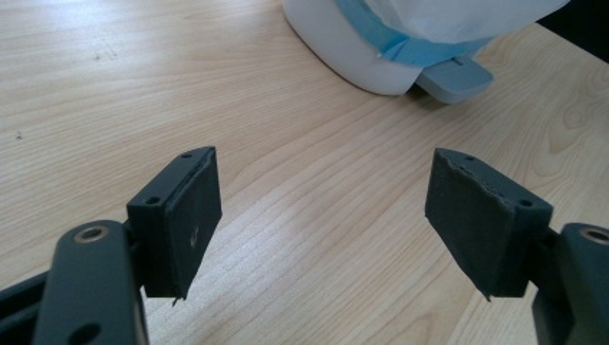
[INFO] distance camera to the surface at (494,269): 8 cm
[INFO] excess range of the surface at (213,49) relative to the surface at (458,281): 8 cm
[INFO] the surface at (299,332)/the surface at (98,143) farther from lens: The surface at (98,143)
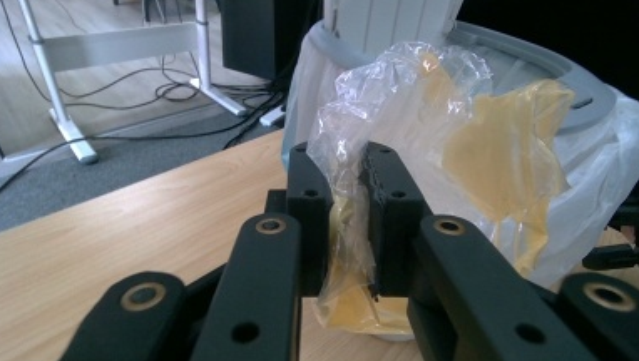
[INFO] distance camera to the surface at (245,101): 209 cm
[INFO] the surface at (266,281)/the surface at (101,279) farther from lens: The surface at (101,279)
